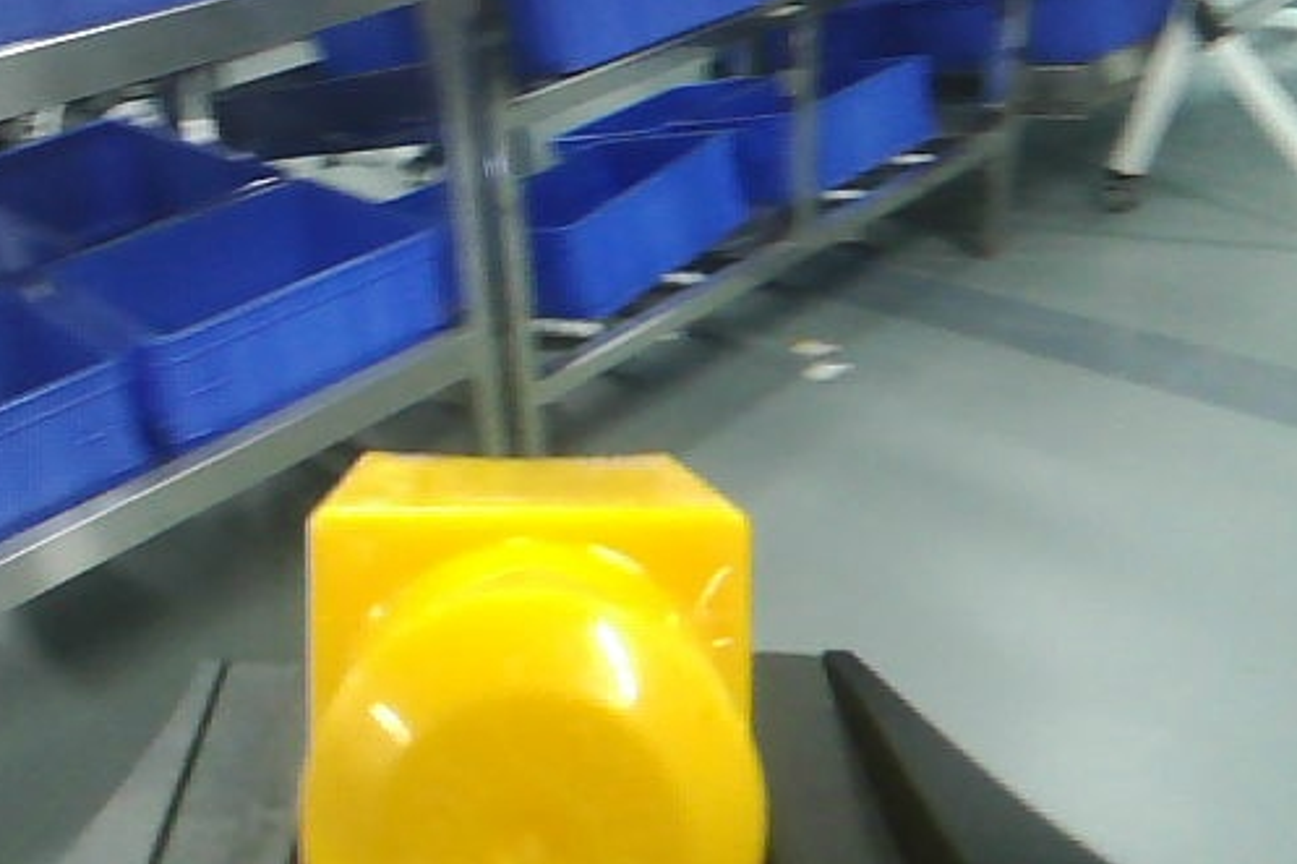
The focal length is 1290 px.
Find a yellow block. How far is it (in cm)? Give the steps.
Location: (533, 781)
Edge pixels: (309, 764), (755, 764)
Apparent size = 755 - 309 = 446 px
Actual size ≈ 2.8 cm
Depth = focal length × actual size / apparent size = 1290 × 2.8 / 446 = 8.1 cm
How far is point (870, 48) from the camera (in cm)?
285.3
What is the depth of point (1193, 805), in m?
1.423
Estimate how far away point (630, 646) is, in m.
0.082
